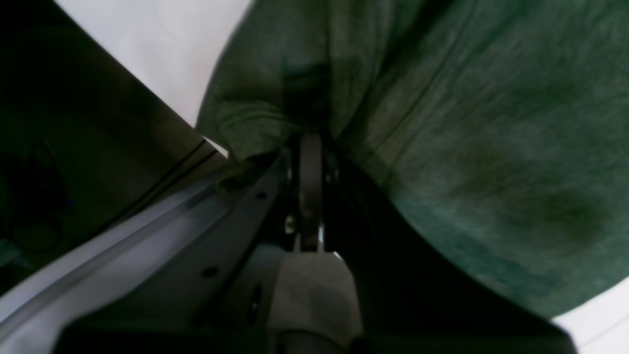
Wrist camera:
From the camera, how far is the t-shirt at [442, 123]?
Somewhere near 10.8 centimeters.
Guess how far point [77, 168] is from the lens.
Roughly 133.3 centimeters from the viewpoint.
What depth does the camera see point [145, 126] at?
Roughly 110.9 centimeters.
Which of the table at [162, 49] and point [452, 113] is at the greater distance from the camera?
It would be the table at [162, 49].
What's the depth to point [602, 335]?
The camera is 14.5 centimeters from point [602, 335].
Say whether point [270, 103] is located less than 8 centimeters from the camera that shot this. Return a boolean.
false
